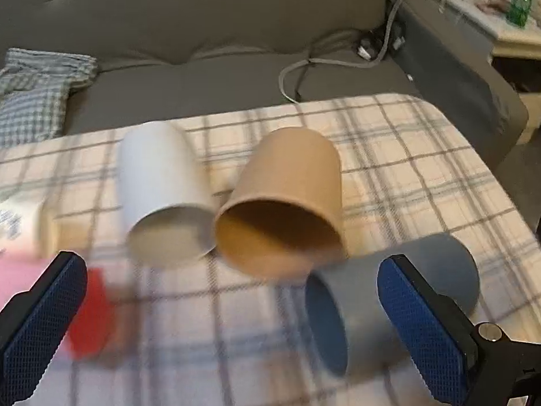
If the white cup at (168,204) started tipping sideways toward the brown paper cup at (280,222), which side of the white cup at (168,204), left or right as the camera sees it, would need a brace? right
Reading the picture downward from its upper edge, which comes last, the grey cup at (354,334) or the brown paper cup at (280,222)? the grey cup
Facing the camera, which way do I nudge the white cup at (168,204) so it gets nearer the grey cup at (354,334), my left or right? left
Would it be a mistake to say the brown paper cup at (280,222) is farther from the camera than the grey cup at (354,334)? no
